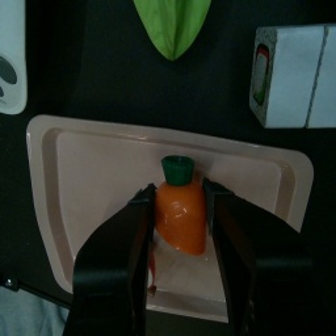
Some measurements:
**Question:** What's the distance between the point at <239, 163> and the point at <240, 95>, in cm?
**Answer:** 4 centimeters.

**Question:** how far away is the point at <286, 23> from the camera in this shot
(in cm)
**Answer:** 11 centimeters.

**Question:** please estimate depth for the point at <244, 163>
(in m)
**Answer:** 0.14 meters.

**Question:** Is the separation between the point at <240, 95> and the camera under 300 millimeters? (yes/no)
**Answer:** Yes.

